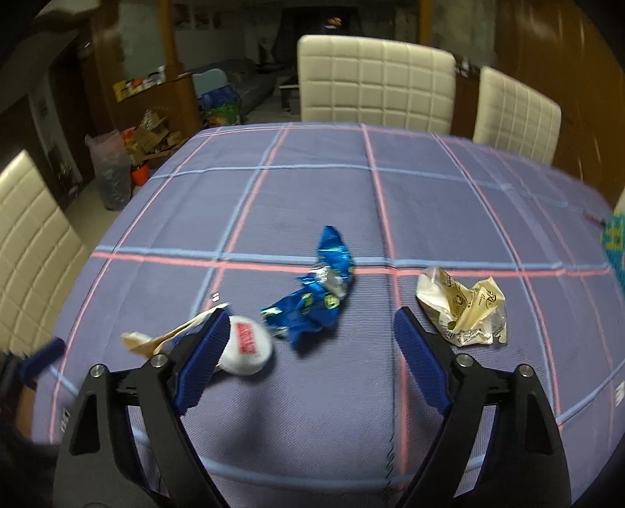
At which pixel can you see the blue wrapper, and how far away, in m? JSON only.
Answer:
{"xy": [320, 289], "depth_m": 0.155}

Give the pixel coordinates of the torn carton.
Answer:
(163,336)

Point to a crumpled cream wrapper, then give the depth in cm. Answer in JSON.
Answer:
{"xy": [463, 307], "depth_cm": 14.2}

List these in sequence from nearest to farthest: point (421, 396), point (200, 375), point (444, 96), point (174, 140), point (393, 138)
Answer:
1. point (200, 375)
2. point (421, 396)
3. point (393, 138)
4. point (444, 96)
5. point (174, 140)

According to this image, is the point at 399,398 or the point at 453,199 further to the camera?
the point at 453,199

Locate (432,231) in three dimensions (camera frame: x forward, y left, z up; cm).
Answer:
(22.9, -12.6, 2.0)

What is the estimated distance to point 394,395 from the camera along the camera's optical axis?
5.15 inches

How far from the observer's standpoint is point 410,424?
0.115 meters

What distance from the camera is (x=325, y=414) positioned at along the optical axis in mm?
125

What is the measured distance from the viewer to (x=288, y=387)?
13.8cm

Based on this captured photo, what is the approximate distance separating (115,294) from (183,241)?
0.097 m

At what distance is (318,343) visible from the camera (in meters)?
0.159

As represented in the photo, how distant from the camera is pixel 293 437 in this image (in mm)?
115

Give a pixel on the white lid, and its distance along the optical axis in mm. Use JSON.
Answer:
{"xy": [245, 346], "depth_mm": 135}

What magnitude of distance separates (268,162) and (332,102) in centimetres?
29.8

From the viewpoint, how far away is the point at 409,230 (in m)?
0.230

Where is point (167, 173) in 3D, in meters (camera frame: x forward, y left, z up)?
(0.339, 0.244, 0.130)

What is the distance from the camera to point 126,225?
255 mm

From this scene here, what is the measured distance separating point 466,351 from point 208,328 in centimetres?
17.5

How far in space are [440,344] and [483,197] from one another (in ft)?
0.975

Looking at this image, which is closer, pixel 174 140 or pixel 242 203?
pixel 242 203
